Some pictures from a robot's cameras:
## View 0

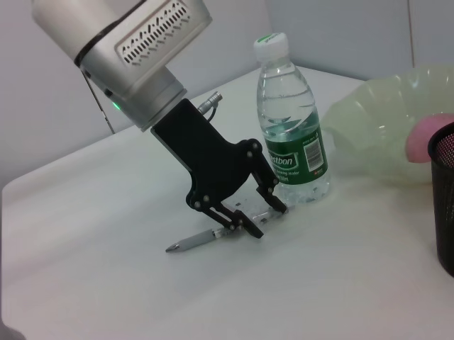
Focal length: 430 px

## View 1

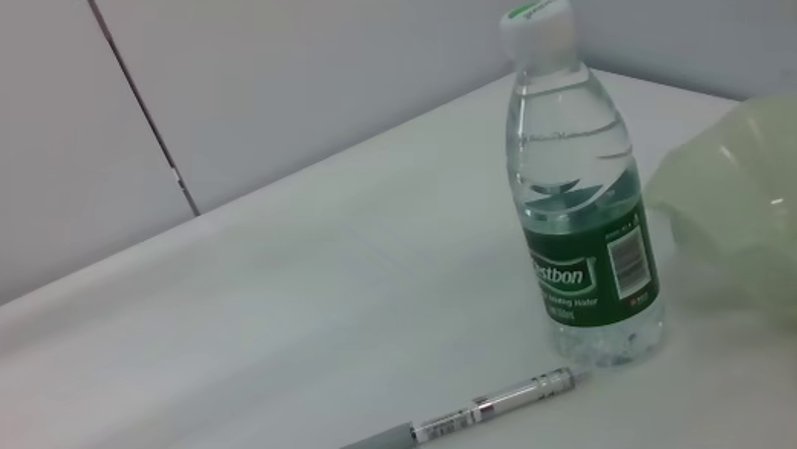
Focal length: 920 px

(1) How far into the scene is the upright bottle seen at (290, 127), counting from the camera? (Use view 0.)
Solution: 0.420m
